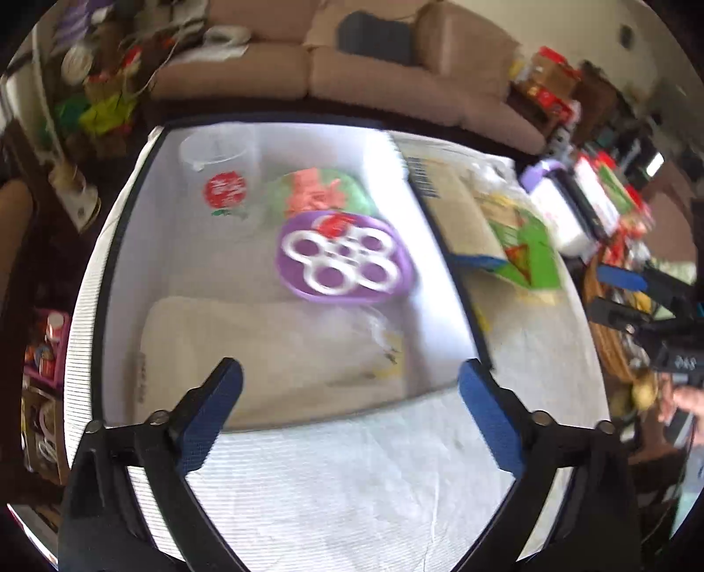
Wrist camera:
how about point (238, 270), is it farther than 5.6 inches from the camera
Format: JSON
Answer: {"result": true}
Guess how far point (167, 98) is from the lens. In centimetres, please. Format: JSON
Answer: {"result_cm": 62.5}
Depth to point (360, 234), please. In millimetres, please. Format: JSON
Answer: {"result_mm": 283}
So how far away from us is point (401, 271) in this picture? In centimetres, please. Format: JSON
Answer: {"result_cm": 26.6}
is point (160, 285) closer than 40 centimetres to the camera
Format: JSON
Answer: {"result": true}
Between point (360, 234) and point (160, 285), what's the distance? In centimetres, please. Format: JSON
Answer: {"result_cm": 21.8}
